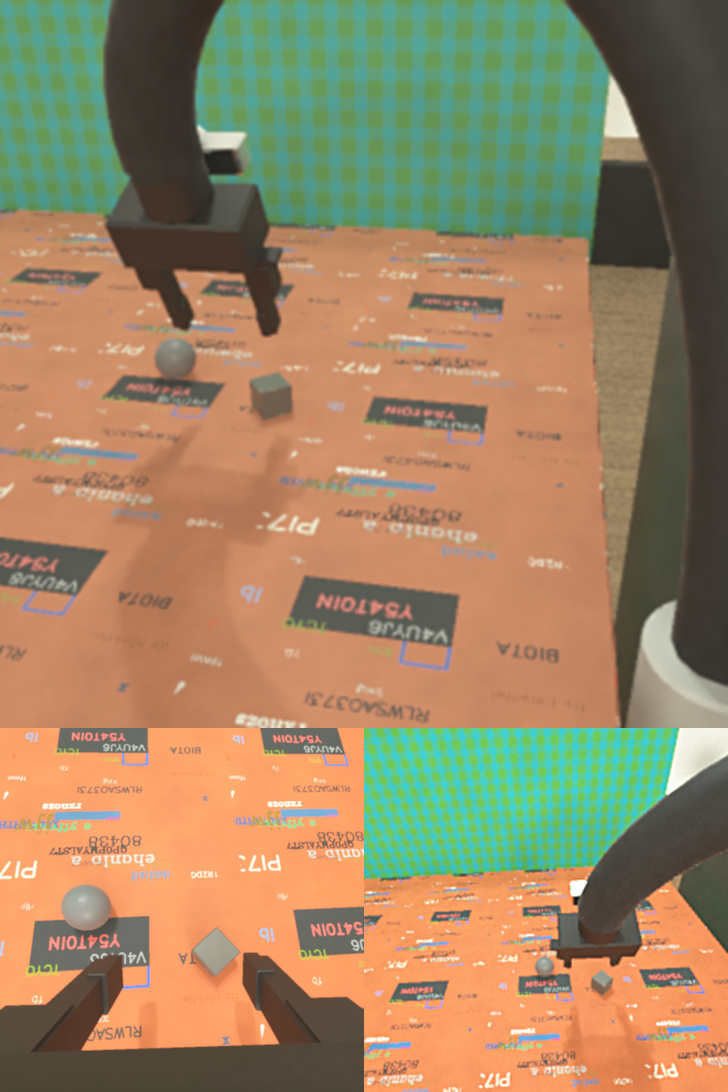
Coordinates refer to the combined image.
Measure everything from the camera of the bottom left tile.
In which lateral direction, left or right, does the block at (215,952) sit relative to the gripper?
Right.

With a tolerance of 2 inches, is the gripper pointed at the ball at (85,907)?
No.

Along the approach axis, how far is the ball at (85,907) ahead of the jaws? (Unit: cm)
7 centimetres.

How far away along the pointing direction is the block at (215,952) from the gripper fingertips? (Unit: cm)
6 centimetres.

